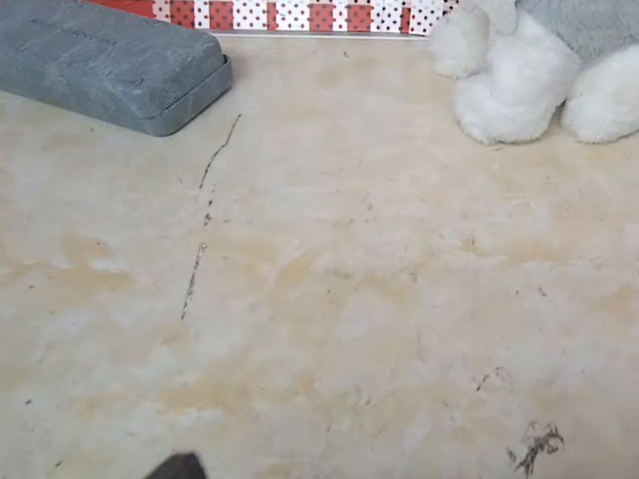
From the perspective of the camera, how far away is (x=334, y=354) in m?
0.259

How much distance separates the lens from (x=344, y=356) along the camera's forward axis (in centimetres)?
25.8

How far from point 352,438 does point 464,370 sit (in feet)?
0.159

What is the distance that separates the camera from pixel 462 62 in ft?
1.251

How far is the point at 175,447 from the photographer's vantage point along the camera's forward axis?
0.244 metres

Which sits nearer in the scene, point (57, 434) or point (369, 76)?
point (57, 434)

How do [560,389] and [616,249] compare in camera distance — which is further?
[616,249]

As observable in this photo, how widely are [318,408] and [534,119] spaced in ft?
0.599

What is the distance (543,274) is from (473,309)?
39 millimetres

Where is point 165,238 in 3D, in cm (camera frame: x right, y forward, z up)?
(-6.8, 32.2, 0.3)

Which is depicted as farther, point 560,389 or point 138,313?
point 138,313

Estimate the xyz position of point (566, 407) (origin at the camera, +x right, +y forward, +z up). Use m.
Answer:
(0.095, 0.224, -0.061)

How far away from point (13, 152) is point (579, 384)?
32.1 centimetres

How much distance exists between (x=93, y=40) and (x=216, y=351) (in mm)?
217

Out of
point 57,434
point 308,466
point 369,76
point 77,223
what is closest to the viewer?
point 308,466

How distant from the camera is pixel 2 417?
0.266 metres

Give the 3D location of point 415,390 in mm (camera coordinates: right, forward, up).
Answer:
(39, 241, -54)

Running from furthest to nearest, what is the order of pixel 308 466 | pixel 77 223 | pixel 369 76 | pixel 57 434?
1. pixel 369 76
2. pixel 77 223
3. pixel 57 434
4. pixel 308 466

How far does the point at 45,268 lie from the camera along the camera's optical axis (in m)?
0.318

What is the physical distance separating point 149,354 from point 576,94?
0.238 meters

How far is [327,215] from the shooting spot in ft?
1.039

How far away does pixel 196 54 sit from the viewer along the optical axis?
37.7 centimetres

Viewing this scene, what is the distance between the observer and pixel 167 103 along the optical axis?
0.368 meters
